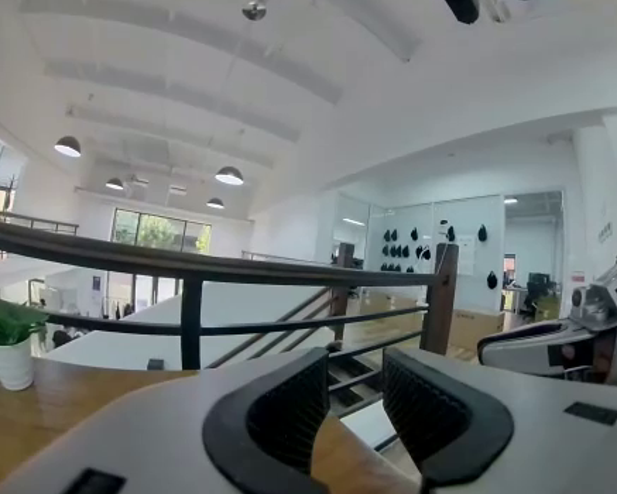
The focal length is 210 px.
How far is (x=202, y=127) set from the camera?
453.4 cm

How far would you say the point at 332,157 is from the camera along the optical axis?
324.5 cm

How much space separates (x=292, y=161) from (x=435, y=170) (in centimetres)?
307.1

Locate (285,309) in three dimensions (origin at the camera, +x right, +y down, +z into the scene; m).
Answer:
(-0.277, 0.734, 2.505)

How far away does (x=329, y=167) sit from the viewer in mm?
3276

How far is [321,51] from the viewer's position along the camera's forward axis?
2.441 meters

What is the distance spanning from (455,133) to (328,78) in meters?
2.519

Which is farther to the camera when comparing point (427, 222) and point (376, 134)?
point (427, 222)

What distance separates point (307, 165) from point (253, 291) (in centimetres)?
268.5

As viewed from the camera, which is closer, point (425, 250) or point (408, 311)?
point (408, 311)

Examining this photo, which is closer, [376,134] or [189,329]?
[189,329]

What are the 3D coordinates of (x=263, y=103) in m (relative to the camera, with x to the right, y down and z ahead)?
(-0.996, -2.783, 3.804)

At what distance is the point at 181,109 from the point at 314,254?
4129 millimetres

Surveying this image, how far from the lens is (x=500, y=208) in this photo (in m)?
2.559

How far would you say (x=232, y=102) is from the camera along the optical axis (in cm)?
383.5

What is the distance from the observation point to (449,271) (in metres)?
1.535

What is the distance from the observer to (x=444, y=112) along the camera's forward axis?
158.0cm

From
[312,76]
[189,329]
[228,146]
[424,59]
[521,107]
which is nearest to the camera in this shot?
[189,329]

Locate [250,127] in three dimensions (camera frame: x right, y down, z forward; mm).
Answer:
(-1356, -2584, 4403)

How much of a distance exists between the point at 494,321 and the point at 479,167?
2.669 m

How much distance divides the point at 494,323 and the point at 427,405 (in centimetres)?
338.0

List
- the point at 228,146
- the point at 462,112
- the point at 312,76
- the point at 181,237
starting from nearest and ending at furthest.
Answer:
the point at 462,112 → the point at 312,76 → the point at 228,146 → the point at 181,237

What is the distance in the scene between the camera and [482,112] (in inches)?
49.02
